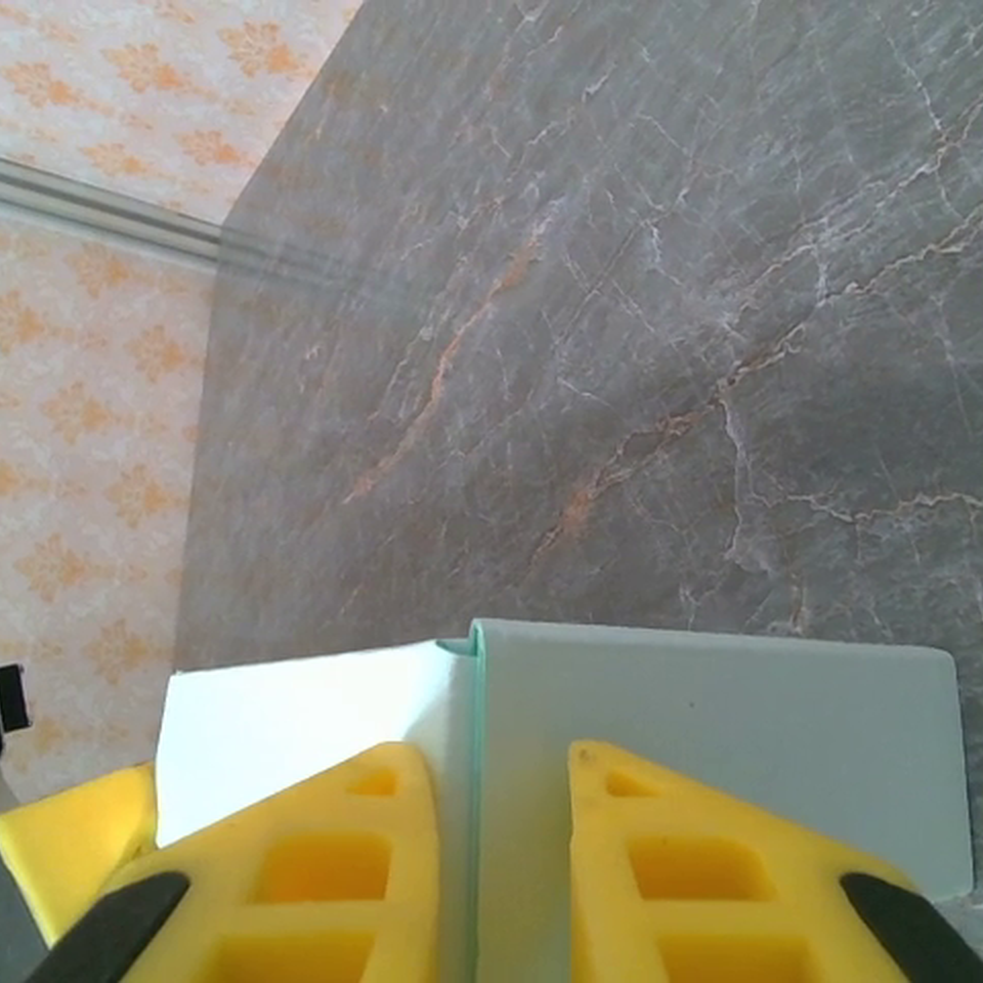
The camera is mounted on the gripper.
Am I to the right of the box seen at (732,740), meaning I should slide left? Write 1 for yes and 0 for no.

0

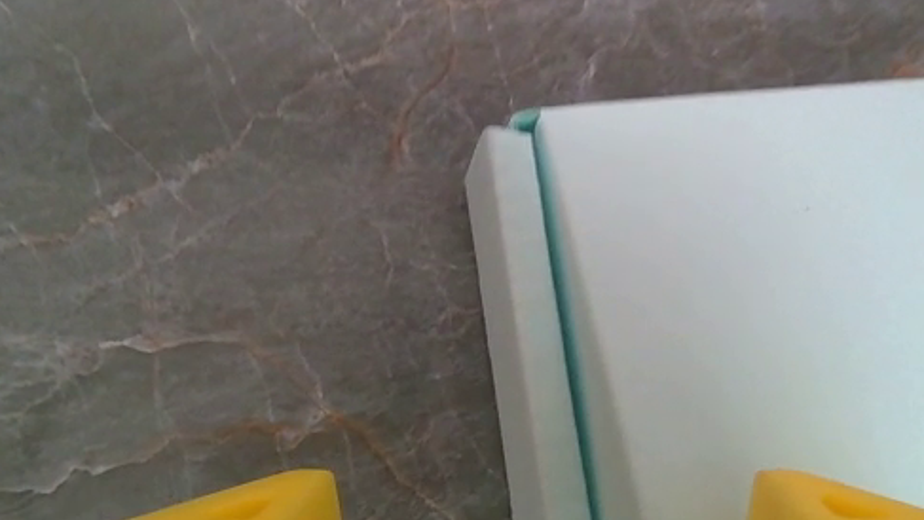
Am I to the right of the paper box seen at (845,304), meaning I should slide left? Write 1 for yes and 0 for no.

0

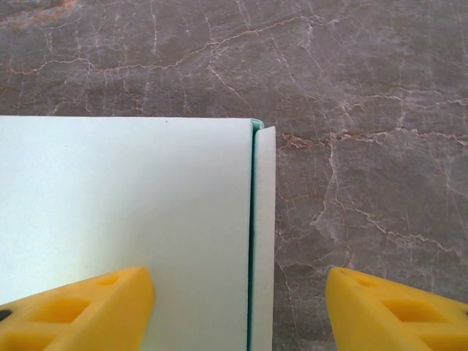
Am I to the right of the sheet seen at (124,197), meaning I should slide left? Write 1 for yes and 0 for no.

1

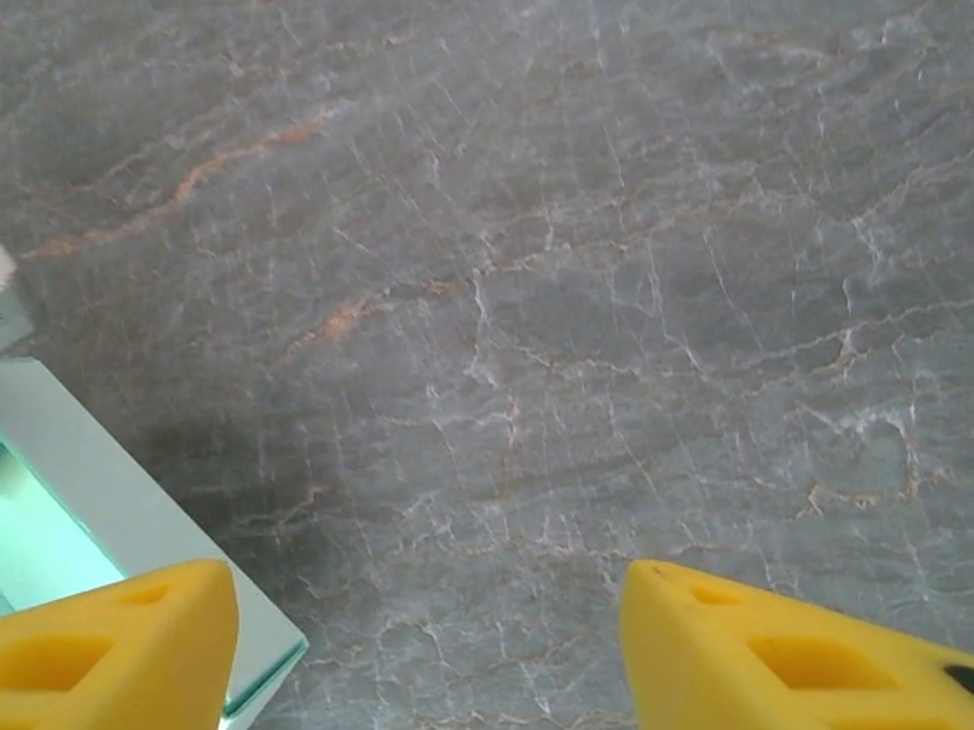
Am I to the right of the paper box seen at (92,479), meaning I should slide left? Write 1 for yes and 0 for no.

1

